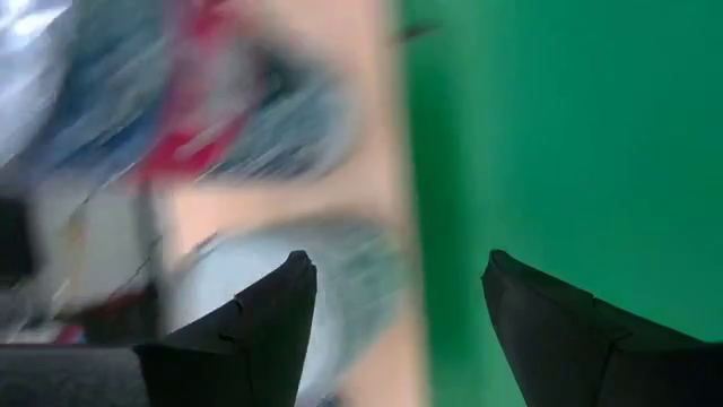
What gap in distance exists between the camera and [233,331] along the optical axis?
0.200ft

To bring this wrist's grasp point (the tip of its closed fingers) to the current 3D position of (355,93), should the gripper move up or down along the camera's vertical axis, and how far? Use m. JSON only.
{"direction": "up", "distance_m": 0.089}

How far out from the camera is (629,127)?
0.973 ft

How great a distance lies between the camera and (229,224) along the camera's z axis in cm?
27.6

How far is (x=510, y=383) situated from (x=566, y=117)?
25.6 centimetres

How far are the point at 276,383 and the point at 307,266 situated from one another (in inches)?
1.18

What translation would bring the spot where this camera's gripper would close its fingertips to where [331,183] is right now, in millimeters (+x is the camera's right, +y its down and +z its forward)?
(-32, -34, 130)

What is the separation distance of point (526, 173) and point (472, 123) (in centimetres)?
6.7

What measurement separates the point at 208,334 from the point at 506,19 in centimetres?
35.5

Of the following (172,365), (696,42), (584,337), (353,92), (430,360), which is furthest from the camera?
(430,360)

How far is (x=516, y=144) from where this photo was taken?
33.0 centimetres

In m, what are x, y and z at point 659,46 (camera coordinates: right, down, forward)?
(0.231, -0.126, 0.283)

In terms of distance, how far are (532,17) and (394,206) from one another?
8.87 inches

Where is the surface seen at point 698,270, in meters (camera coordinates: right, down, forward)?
(0.268, 0.051, 0.290)

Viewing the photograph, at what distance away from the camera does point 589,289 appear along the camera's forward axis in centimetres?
32.1

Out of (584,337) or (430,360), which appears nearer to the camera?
(584,337)

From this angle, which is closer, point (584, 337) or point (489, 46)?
point (584, 337)

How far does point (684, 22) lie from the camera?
276mm

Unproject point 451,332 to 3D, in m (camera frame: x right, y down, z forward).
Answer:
(0.088, 0.129, 0.373)

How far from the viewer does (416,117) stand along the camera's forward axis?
1.186 feet

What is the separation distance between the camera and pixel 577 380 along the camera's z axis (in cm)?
6.5

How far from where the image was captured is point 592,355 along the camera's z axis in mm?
61

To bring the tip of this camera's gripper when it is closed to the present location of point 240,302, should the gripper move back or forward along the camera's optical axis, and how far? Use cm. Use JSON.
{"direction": "back", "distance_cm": 3.7}

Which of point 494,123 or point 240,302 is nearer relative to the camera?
point 240,302

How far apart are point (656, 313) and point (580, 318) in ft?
1.06

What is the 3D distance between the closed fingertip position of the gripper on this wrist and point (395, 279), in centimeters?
12.3

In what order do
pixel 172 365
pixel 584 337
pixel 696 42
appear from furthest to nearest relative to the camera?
pixel 696 42
pixel 584 337
pixel 172 365
